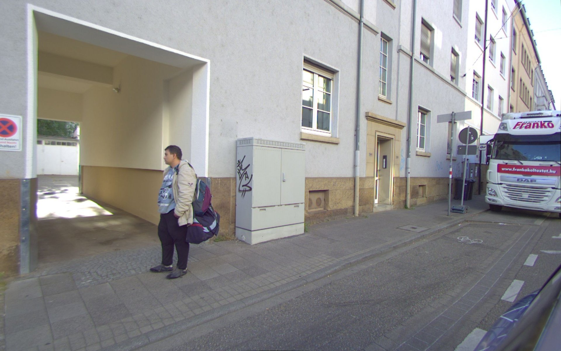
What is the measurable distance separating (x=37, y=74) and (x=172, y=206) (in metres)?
2.43

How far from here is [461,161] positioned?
1538cm

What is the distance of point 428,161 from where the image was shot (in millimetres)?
12134

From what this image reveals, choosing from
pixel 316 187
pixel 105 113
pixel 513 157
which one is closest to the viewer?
pixel 316 187

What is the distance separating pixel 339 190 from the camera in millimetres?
7789

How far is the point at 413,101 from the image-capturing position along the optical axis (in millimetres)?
10682

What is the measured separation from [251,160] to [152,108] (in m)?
2.99

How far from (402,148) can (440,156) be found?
402 centimetres

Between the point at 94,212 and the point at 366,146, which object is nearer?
the point at 94,212

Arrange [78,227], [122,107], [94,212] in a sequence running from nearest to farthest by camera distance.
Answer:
[78,227], [94,212], [122,107]

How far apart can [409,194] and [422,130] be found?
3.53m

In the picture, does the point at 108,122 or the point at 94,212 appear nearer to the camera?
the point at 94,212

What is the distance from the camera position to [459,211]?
980 centimetres

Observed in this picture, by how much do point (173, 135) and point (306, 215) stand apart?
3.48 meters

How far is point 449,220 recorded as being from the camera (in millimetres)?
8125

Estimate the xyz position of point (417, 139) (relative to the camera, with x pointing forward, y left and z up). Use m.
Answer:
(11.29, -5.47, 1.21)

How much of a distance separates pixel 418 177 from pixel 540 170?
146 inches

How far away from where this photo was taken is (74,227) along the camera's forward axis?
5970 mm

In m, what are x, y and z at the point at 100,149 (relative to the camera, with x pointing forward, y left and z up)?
(10.09, 6.11, 0.75)

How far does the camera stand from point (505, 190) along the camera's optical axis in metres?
10.5

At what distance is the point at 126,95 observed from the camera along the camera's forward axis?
800 centimetres

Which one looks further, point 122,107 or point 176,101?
point 122,107

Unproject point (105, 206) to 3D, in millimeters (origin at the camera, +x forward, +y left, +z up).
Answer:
(8726, 5166, -995)
